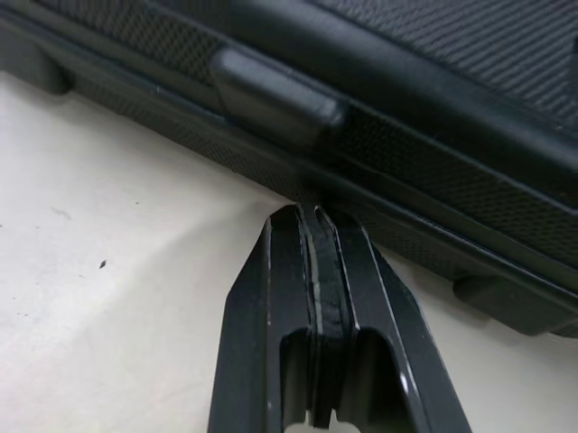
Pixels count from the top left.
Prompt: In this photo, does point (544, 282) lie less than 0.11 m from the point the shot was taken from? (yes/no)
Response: yes

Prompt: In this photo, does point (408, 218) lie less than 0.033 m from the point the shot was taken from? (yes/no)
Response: no

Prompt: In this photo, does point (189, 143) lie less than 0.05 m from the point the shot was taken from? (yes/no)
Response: no

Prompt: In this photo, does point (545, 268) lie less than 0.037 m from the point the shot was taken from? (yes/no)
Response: no

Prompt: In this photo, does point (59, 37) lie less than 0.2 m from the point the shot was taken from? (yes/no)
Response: yes

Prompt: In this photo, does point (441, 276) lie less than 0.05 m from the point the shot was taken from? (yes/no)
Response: no

